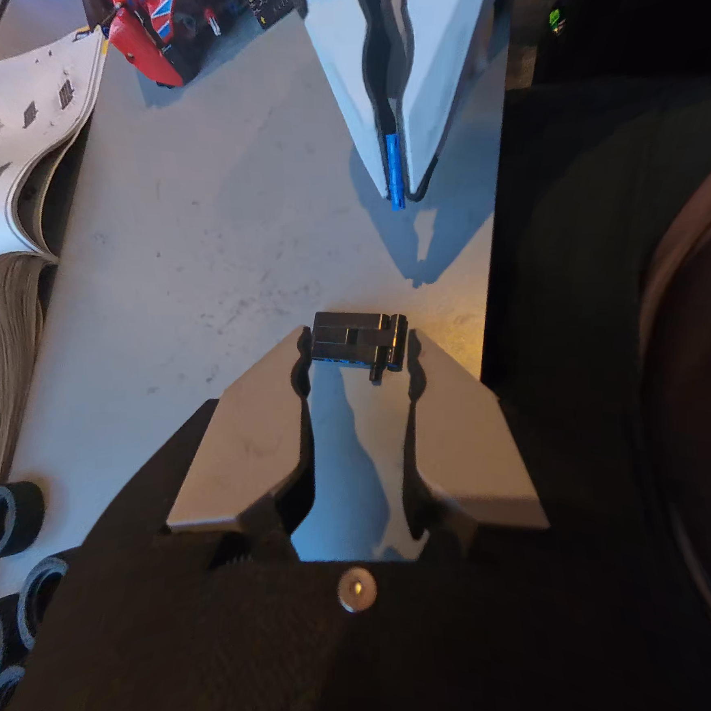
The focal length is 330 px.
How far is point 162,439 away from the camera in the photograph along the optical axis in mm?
188

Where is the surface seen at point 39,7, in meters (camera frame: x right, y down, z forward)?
(-0.358, -0.394, 0.386)

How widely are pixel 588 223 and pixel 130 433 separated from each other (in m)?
0.32

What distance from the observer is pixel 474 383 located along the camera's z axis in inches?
3.88

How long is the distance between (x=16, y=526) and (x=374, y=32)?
0.30 meters

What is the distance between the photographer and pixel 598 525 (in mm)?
61

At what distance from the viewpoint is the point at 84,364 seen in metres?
0.22

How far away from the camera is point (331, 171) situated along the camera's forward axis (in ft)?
0.64

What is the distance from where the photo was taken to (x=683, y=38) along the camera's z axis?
57.9 cm

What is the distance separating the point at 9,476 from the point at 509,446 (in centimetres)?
31.0

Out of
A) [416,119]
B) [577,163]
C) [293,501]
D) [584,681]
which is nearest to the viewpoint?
[584,681]

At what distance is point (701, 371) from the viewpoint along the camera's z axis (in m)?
0.15

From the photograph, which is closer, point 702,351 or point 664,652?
point 664,652

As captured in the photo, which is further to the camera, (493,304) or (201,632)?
(493,304)

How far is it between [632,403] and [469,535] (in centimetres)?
18.4

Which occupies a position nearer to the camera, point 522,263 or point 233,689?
point 233,689

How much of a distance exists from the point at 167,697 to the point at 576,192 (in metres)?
0.31

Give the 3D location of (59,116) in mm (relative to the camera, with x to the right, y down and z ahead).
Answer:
(-268, -217, 307)

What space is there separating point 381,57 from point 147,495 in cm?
14.9

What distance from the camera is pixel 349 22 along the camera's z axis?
0.352 feet

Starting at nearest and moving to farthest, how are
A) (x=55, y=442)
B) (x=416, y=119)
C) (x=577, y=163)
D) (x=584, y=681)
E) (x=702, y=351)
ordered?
(x=584, y=681)
(x=416, y=119)
(x=702, y=351)
(x=55, y=442)
(x=577, y=163)

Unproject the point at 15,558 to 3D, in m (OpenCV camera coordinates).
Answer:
(-0.209, 0.126, 0.203)

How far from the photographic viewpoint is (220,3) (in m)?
0.25
